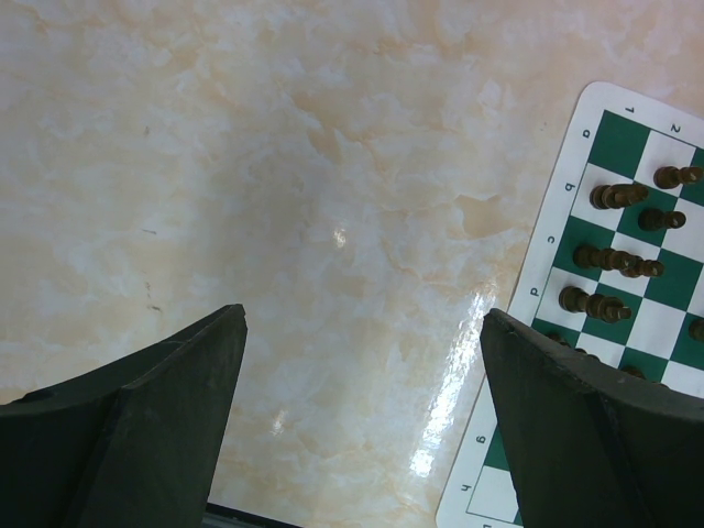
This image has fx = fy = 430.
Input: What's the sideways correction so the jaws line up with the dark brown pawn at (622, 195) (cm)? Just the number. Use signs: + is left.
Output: -16.3
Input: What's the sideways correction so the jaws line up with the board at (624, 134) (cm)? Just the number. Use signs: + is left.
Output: -17.9
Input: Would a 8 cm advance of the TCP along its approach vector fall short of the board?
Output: yes
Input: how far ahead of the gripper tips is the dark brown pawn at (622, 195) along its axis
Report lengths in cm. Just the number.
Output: 12.5
